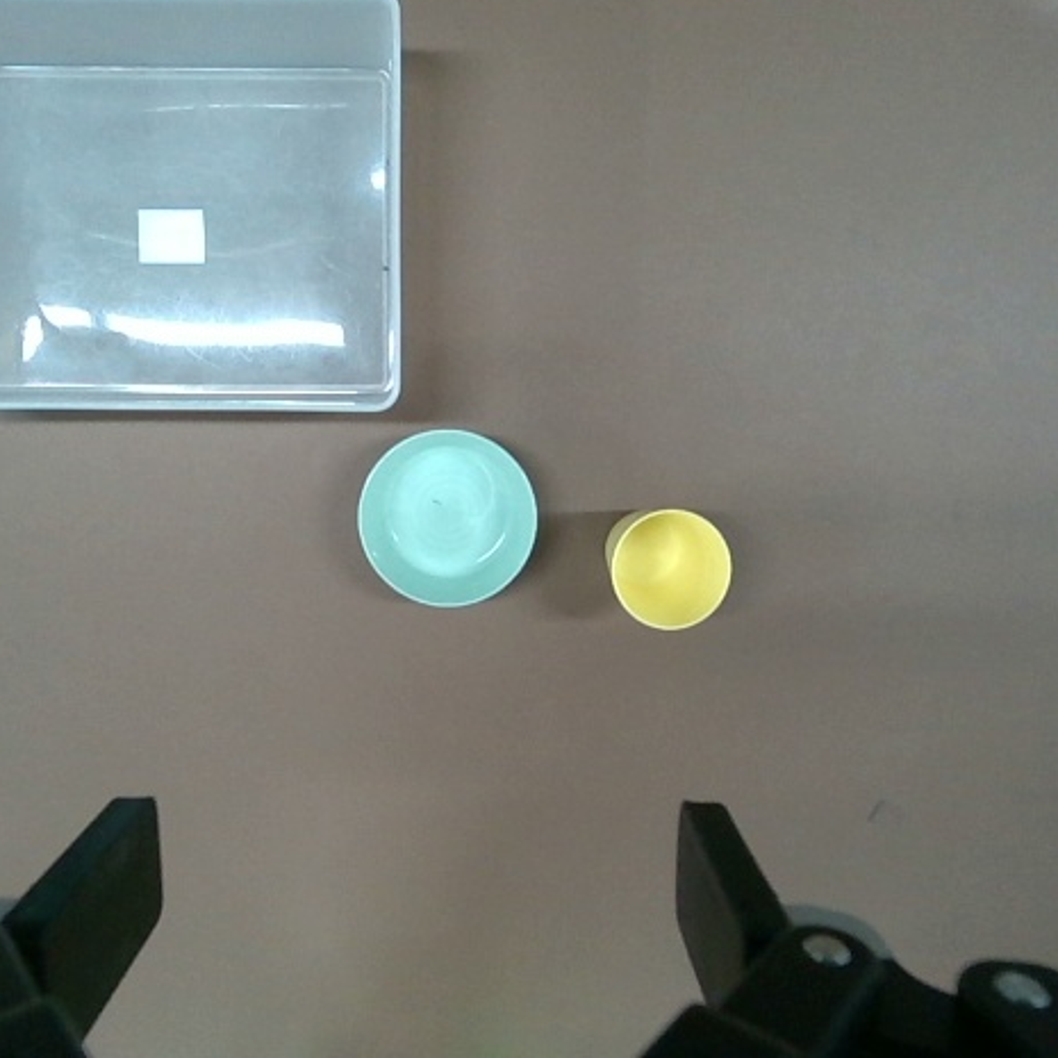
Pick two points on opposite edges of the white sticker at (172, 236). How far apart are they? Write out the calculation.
True size ≈ 4.4 cm
Endpoints: (139, 236), (203, 236)
Size in pixels = 203 - 139 = 64 px
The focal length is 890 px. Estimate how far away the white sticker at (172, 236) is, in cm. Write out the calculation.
Distance from the camera = focal length * true size / size in pixels = 890 * 4.4 / 64 = 61.2 cm
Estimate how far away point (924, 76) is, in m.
0.599
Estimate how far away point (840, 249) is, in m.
0.614
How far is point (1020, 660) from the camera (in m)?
0.655
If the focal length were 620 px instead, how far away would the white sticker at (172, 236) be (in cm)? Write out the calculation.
Distance from the camera = focal length * true size / size in pixels = 620 * 4.4 / 64 = 42.6 cm
